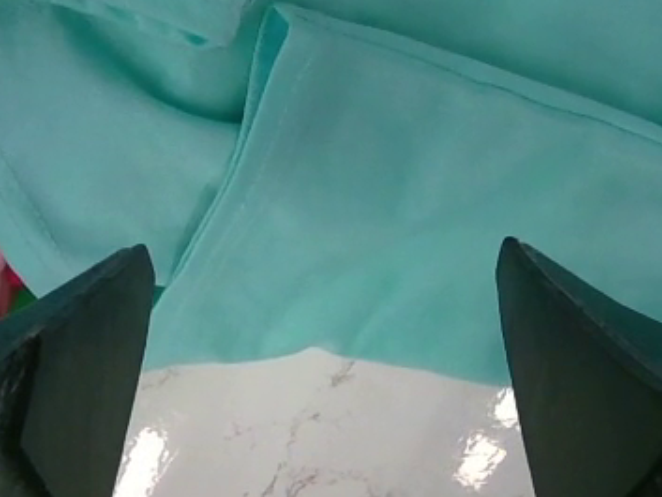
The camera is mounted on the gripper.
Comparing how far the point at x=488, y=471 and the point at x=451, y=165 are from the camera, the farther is the point at x=488, y=471.
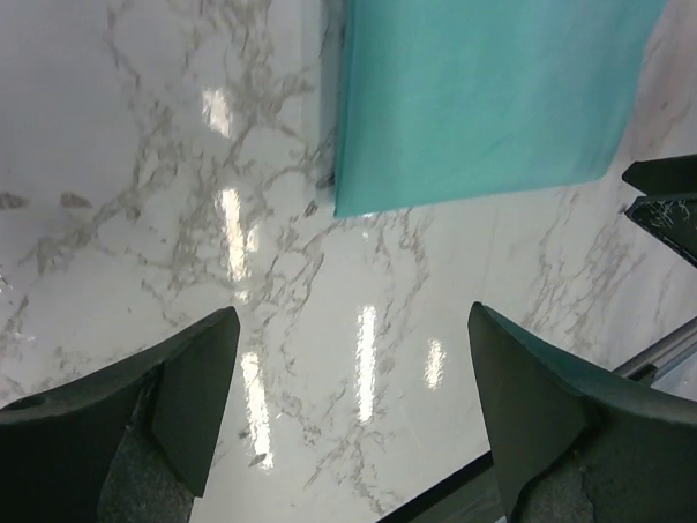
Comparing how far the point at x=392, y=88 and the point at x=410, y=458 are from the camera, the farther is the point at x=410, y=458.
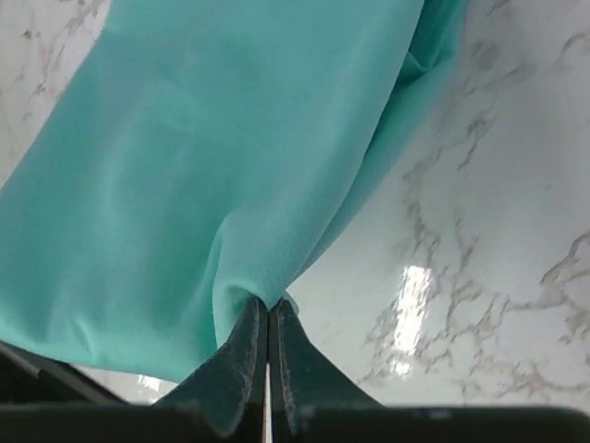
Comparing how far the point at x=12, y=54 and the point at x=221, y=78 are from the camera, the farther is the point at x=12, y=54.
